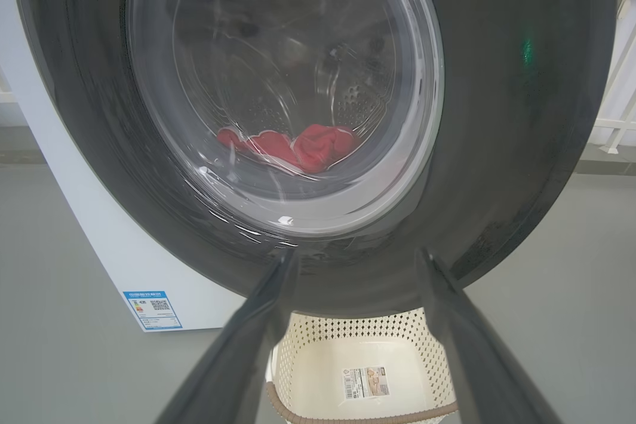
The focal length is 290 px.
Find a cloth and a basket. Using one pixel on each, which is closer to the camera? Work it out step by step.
Cloth: pixel (307, 154), depth ~ 46.8 cm
Basket: pixel (358, 372), depth ~ 55.3 cm
Depths: 46.8 < 55.3
Closer: cloth
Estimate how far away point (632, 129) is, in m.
1.498
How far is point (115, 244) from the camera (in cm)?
42.5
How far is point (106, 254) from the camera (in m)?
0.433
